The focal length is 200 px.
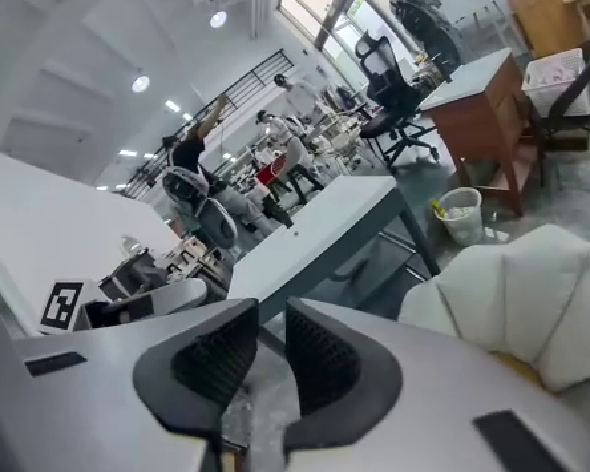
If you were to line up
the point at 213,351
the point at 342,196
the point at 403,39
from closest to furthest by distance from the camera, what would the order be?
the point at 213,351
the point at 342,196
the point at 403,39

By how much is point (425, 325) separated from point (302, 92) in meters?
2.71

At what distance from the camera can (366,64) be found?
164.1 centimetres

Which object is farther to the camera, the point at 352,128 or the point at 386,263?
the point at 352,128

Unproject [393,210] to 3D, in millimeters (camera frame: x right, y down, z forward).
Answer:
(336, -77, 650)

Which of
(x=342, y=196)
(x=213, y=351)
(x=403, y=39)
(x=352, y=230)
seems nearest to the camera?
(x=213, y=351)

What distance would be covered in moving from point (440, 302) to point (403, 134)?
67.93 inches

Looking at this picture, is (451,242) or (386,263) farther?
(451,242)

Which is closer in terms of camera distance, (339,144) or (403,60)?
(339,144)

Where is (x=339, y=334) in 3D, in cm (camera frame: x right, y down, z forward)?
(1.8, 3.9, 7.7)

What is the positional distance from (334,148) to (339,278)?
138.2cm

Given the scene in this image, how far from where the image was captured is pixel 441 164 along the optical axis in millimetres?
1396

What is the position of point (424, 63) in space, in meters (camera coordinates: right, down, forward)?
(2.336, -2.777, 2.361)

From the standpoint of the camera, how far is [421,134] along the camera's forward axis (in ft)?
5.57

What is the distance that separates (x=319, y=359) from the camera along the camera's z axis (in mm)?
88

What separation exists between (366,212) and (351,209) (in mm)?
49

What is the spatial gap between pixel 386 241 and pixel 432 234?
1.622 ft

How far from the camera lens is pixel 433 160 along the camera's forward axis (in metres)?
1.50

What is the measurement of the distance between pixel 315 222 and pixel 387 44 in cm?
188.4

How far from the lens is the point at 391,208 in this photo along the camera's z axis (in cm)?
64.5

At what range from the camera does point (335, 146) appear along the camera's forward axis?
1809 millimetres

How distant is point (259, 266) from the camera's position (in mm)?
808

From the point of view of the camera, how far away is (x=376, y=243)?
3.348 feet
